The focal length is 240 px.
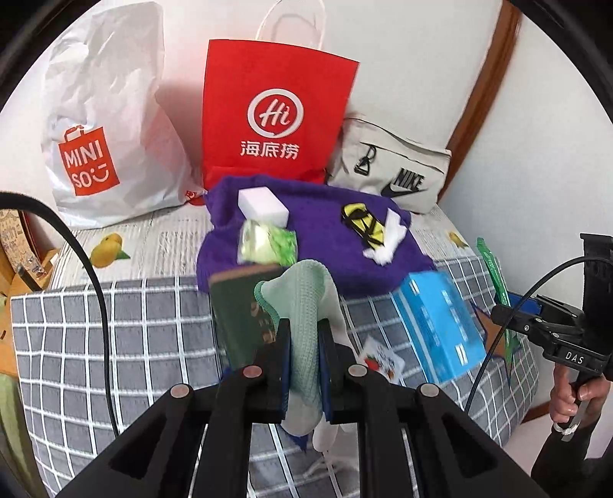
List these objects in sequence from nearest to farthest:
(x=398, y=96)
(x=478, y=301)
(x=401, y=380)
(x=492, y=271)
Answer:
(x=492, y=271), (x=401, y=380), (x=478, y=301), (x=398, y=96)

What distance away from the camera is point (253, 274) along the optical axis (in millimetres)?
230

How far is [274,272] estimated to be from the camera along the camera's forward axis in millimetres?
238

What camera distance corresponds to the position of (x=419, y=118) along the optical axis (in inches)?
19.84

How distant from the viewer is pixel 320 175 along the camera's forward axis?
16.37 inches

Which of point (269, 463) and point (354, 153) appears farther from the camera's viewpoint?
point (354, 153)

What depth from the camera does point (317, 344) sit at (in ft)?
0.322

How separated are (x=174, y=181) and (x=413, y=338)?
0.425m

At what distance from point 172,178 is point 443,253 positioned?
54.0 cm

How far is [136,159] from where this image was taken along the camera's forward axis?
219mm

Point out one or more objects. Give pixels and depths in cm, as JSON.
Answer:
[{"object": "mint-green knit glove", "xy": [303, 307], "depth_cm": 10.5}]

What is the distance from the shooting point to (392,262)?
0.369 meters

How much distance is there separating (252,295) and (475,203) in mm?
751

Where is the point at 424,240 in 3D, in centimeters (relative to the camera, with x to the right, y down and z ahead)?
(26.5, -5.4, 46.1)

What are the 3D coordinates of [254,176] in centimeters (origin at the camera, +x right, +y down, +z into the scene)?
(-8.1, -15.3, 37.9)

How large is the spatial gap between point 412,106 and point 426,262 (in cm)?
44.3

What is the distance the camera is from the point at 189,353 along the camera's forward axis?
215mm

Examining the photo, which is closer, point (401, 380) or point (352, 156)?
point (401, 380)
